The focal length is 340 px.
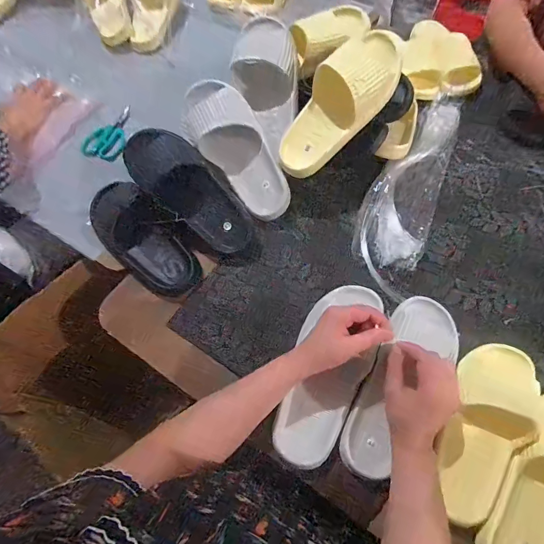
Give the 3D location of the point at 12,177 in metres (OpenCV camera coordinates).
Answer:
(-0.458, -0.163, 0.645)

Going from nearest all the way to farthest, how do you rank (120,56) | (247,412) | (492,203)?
(247,412), (492,203), (120,56)

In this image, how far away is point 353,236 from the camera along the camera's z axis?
1.952 ft

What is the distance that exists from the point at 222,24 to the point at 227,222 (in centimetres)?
66.1

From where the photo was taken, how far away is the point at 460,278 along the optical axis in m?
0.56

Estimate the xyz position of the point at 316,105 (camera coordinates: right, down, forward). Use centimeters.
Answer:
(7.6, -27.1, 58.9)

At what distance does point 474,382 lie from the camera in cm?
44.5

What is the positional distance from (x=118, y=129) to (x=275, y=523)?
770 millimetres

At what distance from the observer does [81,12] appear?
0.93m

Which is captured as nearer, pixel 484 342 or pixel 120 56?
pixel 484 342

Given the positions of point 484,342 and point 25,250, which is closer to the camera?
point 484,342

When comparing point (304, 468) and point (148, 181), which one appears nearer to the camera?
point (304, 468)

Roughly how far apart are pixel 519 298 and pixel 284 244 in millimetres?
396

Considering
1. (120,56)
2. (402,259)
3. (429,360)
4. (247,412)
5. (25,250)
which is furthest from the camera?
(120,56)

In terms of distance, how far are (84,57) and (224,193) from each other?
24.91 inches

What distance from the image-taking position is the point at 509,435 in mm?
395

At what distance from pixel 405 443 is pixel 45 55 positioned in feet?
3.66

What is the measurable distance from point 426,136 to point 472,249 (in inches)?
10.10

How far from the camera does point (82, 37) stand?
3.029 ft

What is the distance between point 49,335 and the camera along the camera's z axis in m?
0.67

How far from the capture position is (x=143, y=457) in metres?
0.39

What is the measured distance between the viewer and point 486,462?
39.3cm

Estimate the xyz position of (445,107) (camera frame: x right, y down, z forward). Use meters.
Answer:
(0.344, -0.318, 0.686)
